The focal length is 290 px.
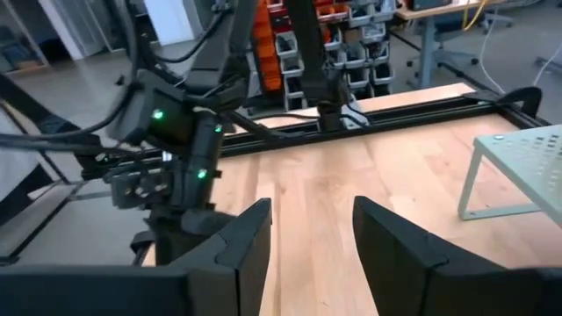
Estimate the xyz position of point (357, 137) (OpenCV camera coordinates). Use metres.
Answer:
(0.173, -0.052, 0.656)

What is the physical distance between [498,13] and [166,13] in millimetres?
5096

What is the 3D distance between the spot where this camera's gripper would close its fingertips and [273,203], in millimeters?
424

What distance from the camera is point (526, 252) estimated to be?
361 mm

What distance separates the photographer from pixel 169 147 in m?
0.31

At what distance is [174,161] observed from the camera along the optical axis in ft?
1.05

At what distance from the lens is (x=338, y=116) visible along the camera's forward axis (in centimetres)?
64.5

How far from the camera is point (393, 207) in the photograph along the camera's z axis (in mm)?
463

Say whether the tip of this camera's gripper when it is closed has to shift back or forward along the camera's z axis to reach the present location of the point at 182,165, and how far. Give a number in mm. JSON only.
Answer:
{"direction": "forward", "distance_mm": 205}

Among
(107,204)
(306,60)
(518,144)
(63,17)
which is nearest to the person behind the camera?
(518,144)

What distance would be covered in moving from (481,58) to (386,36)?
1523 mm

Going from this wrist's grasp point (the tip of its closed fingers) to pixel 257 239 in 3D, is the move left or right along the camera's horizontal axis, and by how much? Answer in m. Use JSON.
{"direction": "left", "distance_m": 0.017}

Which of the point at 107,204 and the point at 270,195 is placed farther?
the point at 107,204

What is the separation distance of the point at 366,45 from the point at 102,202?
92.57 inches

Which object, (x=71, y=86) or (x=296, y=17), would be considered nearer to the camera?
(x=296, y=17)

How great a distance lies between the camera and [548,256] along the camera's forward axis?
1.154 ft

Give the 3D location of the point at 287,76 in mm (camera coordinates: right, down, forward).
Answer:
(41, -675, 2310)

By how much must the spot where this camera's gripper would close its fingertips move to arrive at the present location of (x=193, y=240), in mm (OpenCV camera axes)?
(-101, 64, 179)

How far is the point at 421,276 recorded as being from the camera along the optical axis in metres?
0.06

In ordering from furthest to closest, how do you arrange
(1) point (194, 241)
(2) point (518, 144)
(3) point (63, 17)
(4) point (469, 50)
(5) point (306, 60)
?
(3) point (63, 17)
(4) point (469, 50)
(5) point (306, 60)
(2) point (518, 144)
(1) point (194, 241)

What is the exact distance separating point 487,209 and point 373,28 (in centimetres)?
197.1

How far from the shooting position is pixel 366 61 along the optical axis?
7.147 feet

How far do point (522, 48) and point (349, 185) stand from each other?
11.753 ft

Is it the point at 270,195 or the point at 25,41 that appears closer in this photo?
the point at 270,195

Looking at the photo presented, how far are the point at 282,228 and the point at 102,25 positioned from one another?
630.7cm

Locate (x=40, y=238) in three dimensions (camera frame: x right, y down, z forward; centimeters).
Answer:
(-167.4, 54.3, 194.8)

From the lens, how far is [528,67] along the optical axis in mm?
2557
